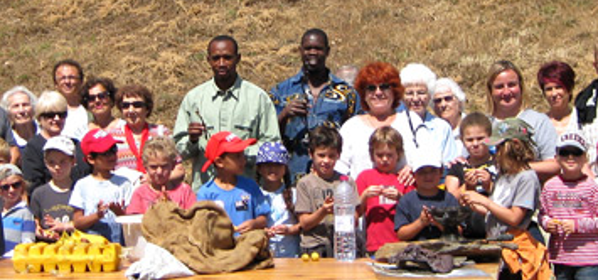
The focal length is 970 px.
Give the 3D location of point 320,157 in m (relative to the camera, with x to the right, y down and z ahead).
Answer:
(0.14, 0.11, 6.22)

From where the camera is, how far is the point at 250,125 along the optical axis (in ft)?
22.9

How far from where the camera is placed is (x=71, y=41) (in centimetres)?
1889

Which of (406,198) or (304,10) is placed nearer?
(406,198)

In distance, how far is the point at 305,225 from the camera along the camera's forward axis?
615 centimetres

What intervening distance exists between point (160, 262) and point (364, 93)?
255cm

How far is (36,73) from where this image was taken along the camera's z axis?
672 inches

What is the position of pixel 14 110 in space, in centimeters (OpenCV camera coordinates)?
(-214, -22, 740)

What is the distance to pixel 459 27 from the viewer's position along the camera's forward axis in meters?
17.7

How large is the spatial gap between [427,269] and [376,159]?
1.63m

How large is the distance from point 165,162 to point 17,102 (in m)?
1.94

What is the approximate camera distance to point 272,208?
21.1ft

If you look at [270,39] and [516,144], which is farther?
[270,39]

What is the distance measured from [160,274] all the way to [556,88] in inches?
125

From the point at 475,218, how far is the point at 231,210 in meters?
1.51

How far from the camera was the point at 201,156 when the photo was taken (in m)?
7.11

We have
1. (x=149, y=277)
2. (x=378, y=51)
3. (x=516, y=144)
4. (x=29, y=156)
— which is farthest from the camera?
(x=378, y=51)

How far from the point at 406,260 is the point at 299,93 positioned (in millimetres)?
2773

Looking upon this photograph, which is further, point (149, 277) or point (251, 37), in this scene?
point (251, 37)

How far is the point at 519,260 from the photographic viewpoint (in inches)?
227

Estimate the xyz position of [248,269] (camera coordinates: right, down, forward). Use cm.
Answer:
(-26, 65, 492)

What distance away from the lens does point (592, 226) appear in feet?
18.8

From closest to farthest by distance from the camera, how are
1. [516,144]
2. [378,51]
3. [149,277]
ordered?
1. [149,277]
2. [516,144]
3. [378,51]
